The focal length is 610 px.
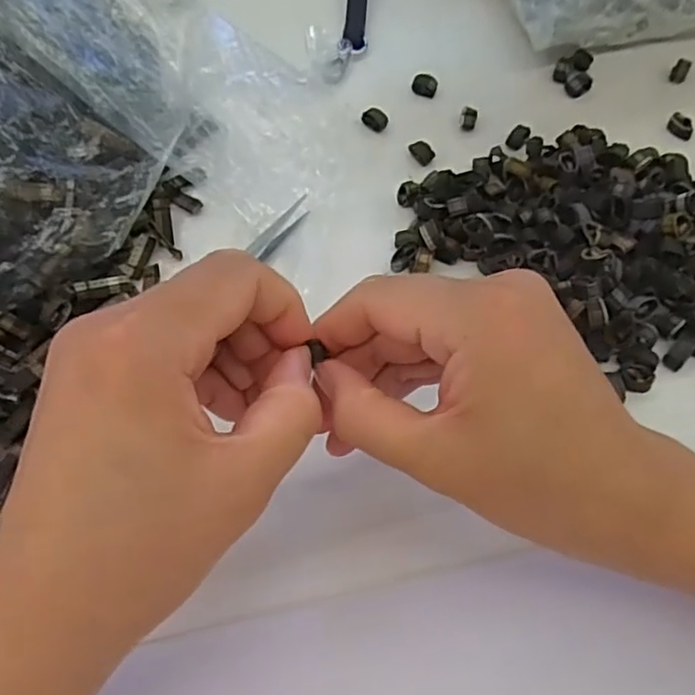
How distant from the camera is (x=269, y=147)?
1.276 ft

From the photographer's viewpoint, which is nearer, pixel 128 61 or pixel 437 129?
pixel 128 61

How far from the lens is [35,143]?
0.337 metres

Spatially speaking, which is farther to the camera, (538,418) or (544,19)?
(544,19)

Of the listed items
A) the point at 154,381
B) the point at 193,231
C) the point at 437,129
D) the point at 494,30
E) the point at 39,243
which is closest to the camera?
the point at 154,381

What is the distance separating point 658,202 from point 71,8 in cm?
34.9

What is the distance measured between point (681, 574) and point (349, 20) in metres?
0.431

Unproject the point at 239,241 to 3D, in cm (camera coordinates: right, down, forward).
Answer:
(-6.5, -6.4, 36.9)

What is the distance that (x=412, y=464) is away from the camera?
0.220 m

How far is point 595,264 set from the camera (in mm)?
334

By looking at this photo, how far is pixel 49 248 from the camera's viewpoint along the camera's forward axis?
336 mm

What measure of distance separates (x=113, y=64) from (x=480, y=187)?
0.740ft

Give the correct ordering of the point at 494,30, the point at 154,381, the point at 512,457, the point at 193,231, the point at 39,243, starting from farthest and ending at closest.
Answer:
the point at 494,30 → the point at 193,231 → the point at 39,243 → the point at 512,457 → the point at 154,381

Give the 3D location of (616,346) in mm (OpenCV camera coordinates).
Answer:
(141, -1, 322)

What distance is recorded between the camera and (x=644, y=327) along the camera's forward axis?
32.1cm

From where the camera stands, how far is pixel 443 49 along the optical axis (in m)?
0.457

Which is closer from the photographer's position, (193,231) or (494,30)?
(193,231)

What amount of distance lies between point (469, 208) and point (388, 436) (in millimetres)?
192

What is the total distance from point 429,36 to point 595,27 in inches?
4.62

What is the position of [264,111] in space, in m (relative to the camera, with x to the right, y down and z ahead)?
(-0.052, -0.148, 0.385)

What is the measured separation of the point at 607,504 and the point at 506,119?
0.294 m

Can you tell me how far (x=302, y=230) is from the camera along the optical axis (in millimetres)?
375

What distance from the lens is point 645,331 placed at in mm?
322
